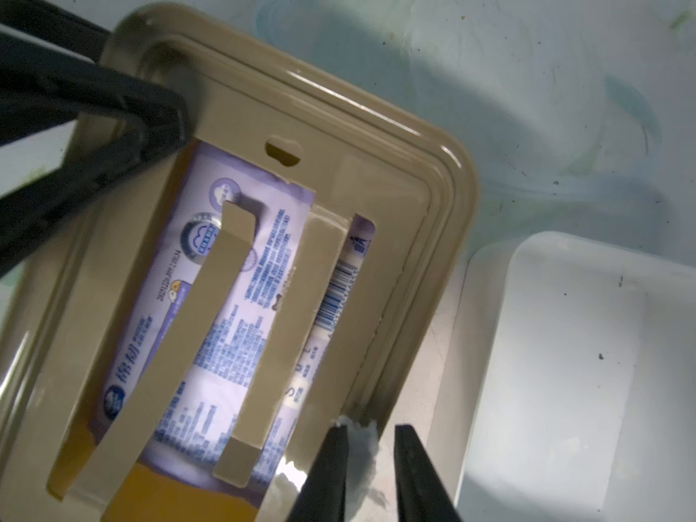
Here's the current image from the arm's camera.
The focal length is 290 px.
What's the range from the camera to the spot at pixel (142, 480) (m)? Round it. The z-distance from the camera to the spot at pixel (142, 480) is 0.12 m.
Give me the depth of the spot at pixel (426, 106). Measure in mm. The spot at pixel (426, 106) appears at a camera distance of 199 mm.
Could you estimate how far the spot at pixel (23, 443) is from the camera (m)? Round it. Along the camera's viewing axis, the spot at pixel (23, 443) is 0.11 m out.
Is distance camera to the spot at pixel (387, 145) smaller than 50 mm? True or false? false
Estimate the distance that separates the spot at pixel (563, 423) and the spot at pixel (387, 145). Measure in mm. Measured in 3D, the distance from the spot at pixel (563, 423) to the spot at pixel (387, 145) is 208 mm.
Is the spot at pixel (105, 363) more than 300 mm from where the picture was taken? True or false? false
